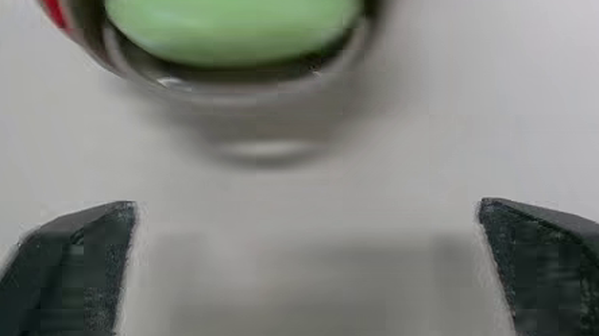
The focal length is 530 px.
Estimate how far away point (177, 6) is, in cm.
8.7
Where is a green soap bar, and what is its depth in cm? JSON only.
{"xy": [204, 7], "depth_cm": 8.6}
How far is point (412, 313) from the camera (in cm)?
10.7
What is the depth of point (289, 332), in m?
0.111
